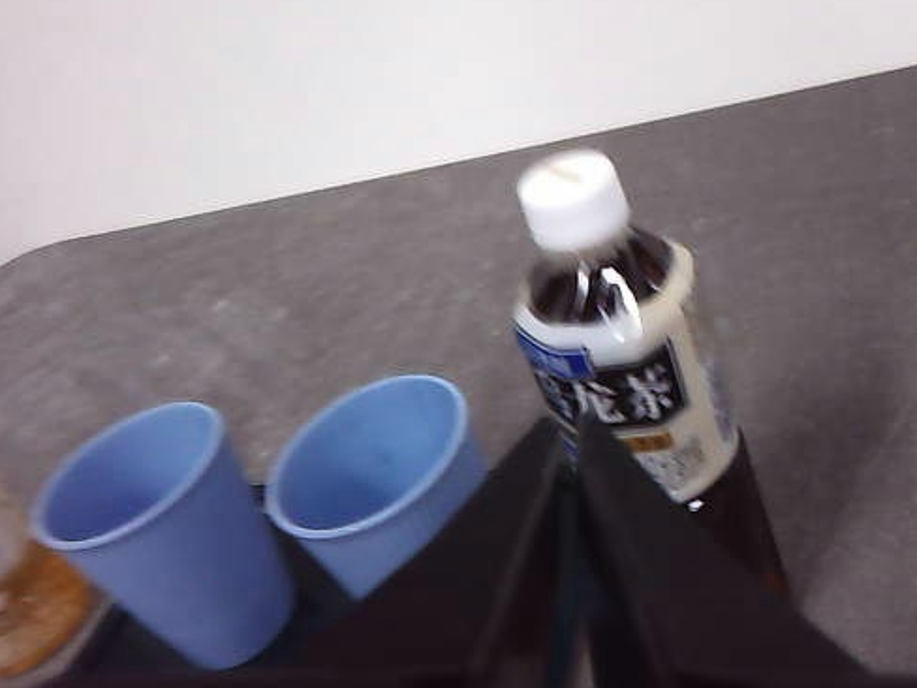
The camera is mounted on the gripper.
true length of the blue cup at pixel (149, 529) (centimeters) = 12
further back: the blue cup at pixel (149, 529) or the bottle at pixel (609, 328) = blue cup
